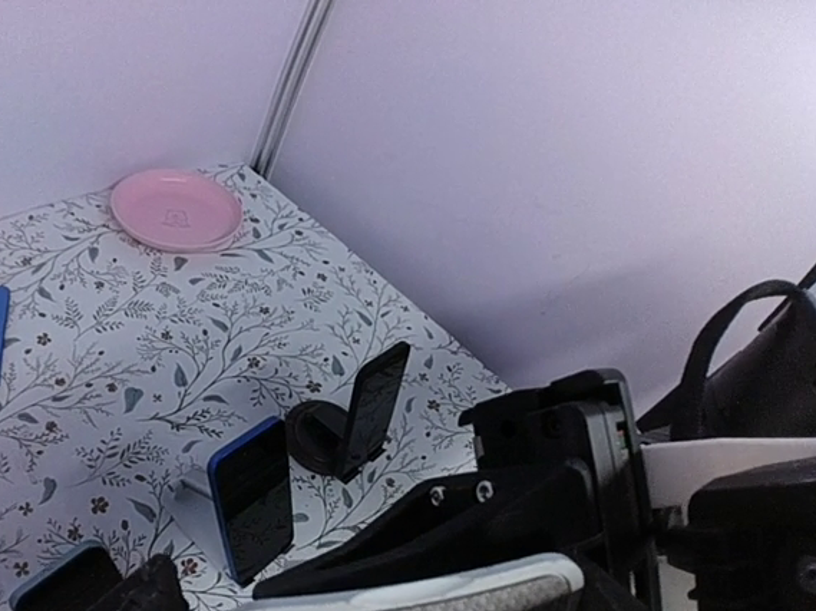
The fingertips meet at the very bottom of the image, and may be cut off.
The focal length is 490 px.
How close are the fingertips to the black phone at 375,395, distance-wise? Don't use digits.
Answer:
Three hundred thirty-eight millimetres.
